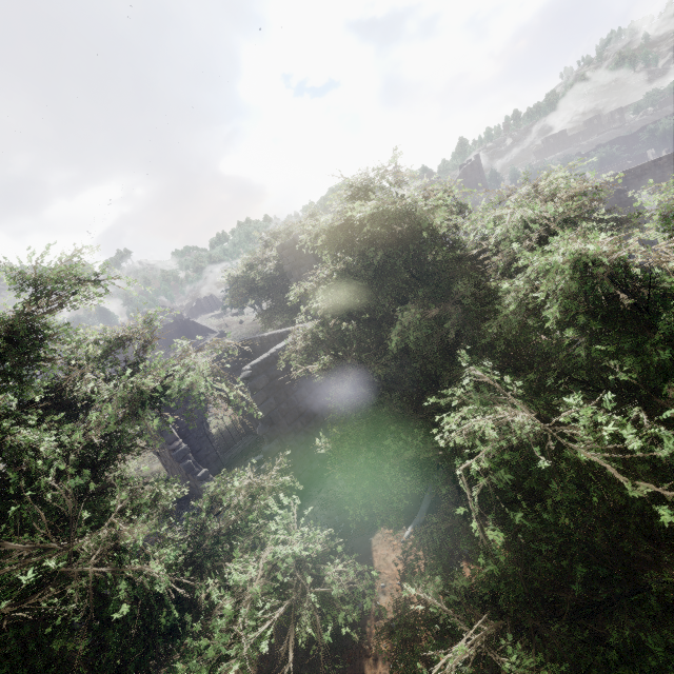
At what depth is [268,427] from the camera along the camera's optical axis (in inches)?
422

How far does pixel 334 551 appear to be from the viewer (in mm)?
8773

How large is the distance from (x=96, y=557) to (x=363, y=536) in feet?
25.0

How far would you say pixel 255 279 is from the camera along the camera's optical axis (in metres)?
23.7

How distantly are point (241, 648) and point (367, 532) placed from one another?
23.8 feet

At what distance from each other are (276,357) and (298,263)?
9.38 metres

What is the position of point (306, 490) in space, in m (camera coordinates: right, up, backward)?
(-1.02, -5.22, -11.48)

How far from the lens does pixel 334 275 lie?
7.36 meters

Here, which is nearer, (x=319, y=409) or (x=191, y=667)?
(x=191, y=667)

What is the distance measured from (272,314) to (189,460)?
12.7m

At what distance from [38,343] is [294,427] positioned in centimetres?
823

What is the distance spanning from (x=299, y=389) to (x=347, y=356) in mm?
5927

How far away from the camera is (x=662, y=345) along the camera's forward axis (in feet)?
7.91

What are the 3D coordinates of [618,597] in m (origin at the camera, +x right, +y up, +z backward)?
(2.07, -1.92, -2.48)

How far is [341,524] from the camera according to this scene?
9570 mm

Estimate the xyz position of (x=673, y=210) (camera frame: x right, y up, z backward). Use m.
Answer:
(3.96, 1.49, -3.97)

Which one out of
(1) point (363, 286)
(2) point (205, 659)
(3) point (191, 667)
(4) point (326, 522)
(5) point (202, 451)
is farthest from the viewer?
(5) point (202, 451)

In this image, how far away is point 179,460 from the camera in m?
12.1

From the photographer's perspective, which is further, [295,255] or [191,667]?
[295,255]

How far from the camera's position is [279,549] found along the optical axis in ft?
11.2

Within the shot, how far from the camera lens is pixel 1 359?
3.63m

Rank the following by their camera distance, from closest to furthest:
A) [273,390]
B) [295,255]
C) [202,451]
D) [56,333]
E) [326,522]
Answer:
[56,333] → [326,522] → [273,390] → [202,451] → [295,255]

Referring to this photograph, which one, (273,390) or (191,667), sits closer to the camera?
(191,667)
